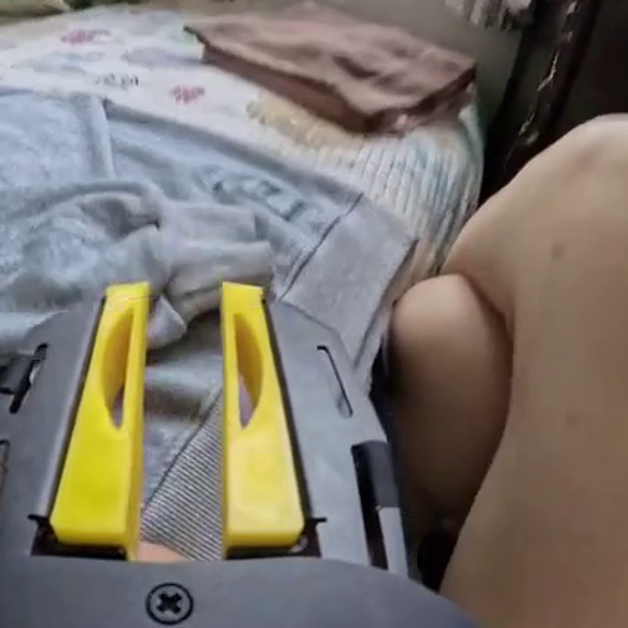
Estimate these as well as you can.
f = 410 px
Input: From the camera, how far is the spot at (177, 279) (m)? No need to be exact.
Output: The depth is 0.24 m.
Input: Distance of the spot at (462, 412) from the lens (m)? No need to be exact.
Output: Roughly 0.31 m from the viewpoint.
Input: What distance separates the spot at (432, 226) from the camera (m)? No need to be exact.
Output: Close to 0.50 m.
Input: Does the spot at (55, 218) appear deeper in the image than the spot at (351, 128)? Write 1 for yes and 0 for no.
Output: 0
Input: Measure the straight-line distance from the spot at (351, 128) to the spot at (462, 412). Answer in m. No need to be exact.
Output: Close to 0.41 m.
Input: How far would I have to move to get from the spot at (432, 226) to the spot at (193, 53) in a straight line (m)? No need to be exact.
Output: Somewhere around 0.56 m.
Input: what depth is the spot at (193, 53) at
Answer in m. No need to be exact.
Output: That's 0.68 m.
Input: distance camera the spot at (9, 273)
Answer in m. No need to be exact.
Output: The camera is 0.22 m from the spot at (9, 273).
